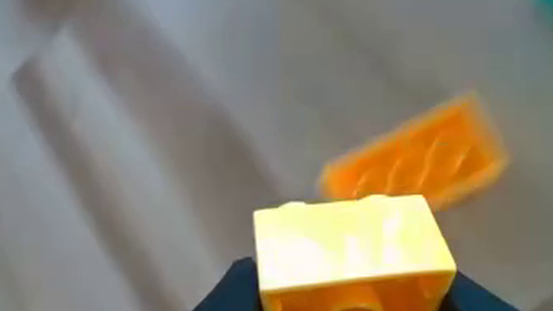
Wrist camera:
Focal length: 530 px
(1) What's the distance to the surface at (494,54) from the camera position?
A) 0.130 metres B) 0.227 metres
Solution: B) 0.227 metres
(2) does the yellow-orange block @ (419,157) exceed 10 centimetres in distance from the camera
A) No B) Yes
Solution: B) Yes
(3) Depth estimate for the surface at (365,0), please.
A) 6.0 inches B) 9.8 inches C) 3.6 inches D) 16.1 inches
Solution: B) 9.8 inches
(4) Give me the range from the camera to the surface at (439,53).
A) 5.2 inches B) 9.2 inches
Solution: B) 9.2 inches
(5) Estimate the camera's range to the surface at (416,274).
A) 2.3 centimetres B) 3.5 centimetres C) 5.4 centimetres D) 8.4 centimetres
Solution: D) 8.4 centimetres
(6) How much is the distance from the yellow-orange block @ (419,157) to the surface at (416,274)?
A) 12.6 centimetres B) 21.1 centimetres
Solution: A) 12.6 centimetres
